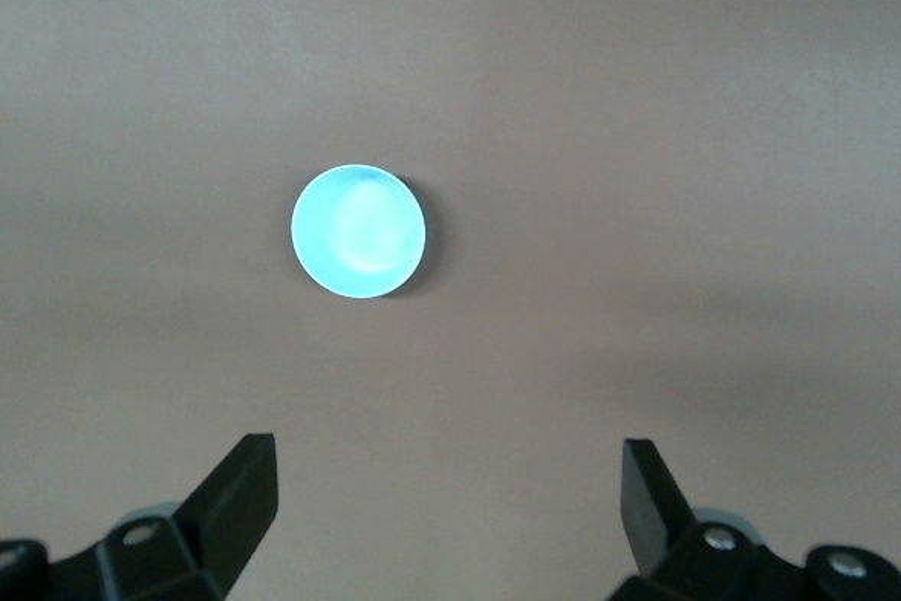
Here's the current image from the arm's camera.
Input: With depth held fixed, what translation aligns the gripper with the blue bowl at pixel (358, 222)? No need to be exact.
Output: Left 0.11 m, up 0.03 m
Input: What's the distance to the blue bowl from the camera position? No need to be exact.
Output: 0.56 m
